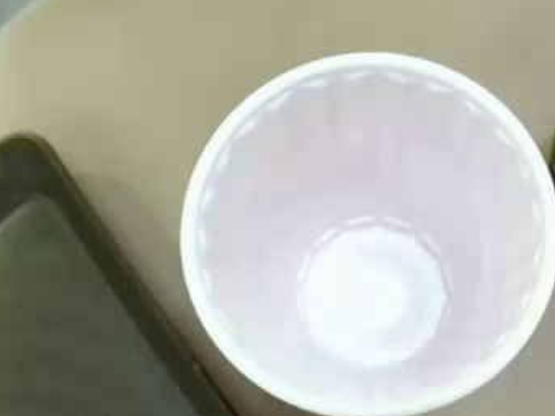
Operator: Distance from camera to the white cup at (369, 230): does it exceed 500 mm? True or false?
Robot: False.
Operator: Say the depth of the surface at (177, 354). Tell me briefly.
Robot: About 234 mm.
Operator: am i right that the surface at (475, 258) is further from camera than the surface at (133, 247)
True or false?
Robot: False.
